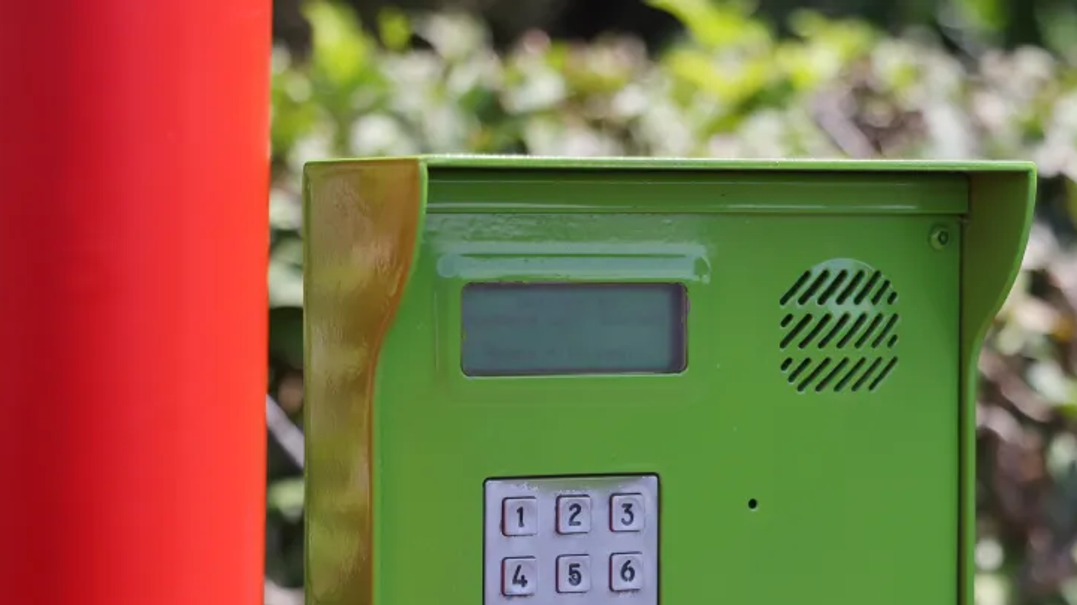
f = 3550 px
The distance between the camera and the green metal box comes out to 130 centimeters.
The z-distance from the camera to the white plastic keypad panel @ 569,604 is 130 centimeters.
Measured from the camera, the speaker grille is 133 centimeters away.
